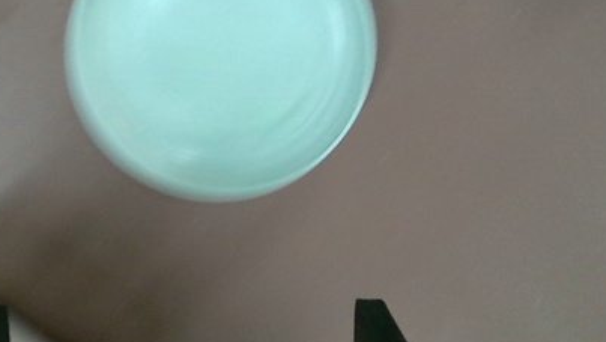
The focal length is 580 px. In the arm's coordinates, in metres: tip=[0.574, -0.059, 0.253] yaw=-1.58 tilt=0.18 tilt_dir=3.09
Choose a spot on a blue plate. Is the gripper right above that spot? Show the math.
Blue plate: at (220, 58)
Spot straight below the gripper: (210, 86)
Gap right in the picture: about 0.007 m
Gap up in the picture: about 0.020 m
Picture right, in the arm's axes = (cos(yaw), sin(yaw)) = (cos(-1.58), sin(-1.58)) = (-0.009, -1.000)
Picture up, in the arm's axes = (-sin(yaw), cos(yaw)) = (1.000, -0.009)
Move = gap right * picture right + gap up * picture up = 0.007 * (-0.009, -1.000) + 0.020 * (1.000, -0.009) = (0.020, -0.007) m
New position = tip + move = (0.574, -0.059) + (0.020, -0.007) = (0.594, -0.066) m
Length of the move = sqrt(0.020^2 + (-0.007)^2) = 0.021 m
Lined up (within 0.02 m)? 0.021 >= 0.02, so no
